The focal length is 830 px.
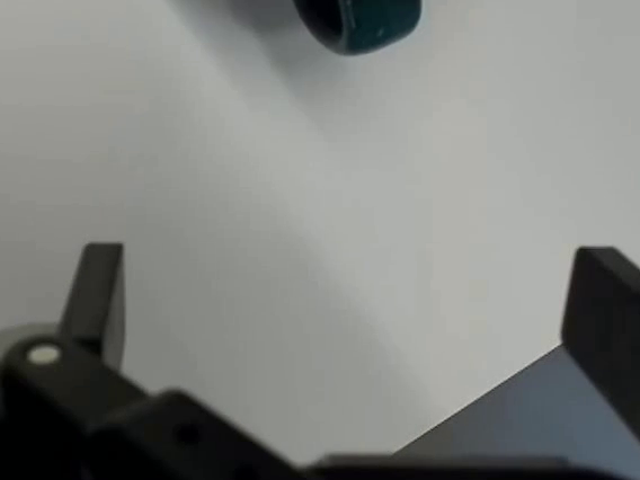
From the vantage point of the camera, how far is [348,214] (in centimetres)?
37.4

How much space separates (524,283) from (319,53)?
16.5cm

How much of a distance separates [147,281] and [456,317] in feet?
0.511

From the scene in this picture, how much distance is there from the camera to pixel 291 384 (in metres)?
0.414

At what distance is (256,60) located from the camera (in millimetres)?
325

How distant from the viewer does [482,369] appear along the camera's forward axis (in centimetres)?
44.6

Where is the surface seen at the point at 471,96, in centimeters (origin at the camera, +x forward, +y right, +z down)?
(36.2, 6.3, -6.1)

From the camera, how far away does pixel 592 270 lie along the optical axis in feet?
0.525

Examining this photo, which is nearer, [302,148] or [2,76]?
[2,76]

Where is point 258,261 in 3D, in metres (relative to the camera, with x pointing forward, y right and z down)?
(0.373, -0.028, 0.010)

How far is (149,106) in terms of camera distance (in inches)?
12.65

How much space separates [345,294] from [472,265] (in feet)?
0.205

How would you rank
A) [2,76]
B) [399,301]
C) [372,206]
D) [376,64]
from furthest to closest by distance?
1. [399,301]
2. [372,206]
3. [376,64]
4. [2,76]

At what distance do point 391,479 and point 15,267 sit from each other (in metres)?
0.278

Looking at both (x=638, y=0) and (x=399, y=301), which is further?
(x=399, y=301)

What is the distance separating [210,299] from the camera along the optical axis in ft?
1.232

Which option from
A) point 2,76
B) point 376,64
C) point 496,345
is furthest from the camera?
point 496,345

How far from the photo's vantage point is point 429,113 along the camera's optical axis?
36.0cm

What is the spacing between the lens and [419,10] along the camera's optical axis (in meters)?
0.254

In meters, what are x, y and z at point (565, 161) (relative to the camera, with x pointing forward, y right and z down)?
(0.394, 0.108, -0.036)

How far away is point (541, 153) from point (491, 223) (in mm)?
38

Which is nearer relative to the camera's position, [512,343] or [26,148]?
[26,148]

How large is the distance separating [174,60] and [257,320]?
133mm
